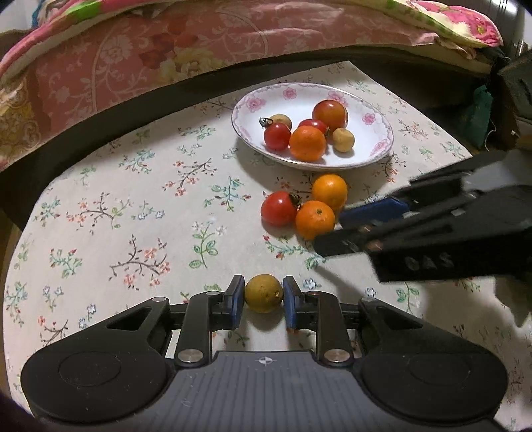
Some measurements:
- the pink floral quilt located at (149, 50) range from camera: 228 millimetres
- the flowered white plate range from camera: 308 millimetres
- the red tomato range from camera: 189 millimetres
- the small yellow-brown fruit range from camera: 144 millimetres
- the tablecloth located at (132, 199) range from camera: 224 millimetres
